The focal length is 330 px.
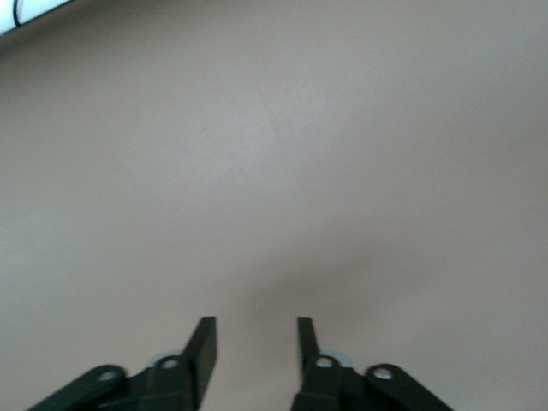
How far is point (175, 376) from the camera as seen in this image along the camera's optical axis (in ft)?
0.34

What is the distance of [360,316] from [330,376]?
358mm

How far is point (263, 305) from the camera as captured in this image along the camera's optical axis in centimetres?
44.1

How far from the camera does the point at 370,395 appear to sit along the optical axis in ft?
0.34

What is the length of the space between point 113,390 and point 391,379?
0.09 metres

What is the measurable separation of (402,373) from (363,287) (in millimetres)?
339

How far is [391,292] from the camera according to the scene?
1.433 ft

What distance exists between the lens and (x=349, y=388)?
0.11m

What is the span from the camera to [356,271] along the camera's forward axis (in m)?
0.43

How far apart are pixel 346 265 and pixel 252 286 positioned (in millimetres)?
127

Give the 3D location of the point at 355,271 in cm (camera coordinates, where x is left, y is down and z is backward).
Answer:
(-10.3, 8.1, -43.4)

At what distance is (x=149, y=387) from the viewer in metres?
0.10

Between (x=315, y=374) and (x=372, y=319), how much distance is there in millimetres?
367

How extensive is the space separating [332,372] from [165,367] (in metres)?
0.06

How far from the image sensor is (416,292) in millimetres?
436

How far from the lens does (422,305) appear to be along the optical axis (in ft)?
1.44

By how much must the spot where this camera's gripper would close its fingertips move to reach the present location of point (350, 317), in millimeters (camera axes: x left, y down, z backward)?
(-109, 82, -278)

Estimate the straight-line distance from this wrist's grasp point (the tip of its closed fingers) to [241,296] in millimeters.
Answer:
282

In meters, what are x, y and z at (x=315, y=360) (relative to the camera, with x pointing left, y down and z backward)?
(-0.014, 0.053, -0.117)

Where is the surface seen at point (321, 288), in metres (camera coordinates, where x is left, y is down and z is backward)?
(-0.059, 0.105, -0.438)
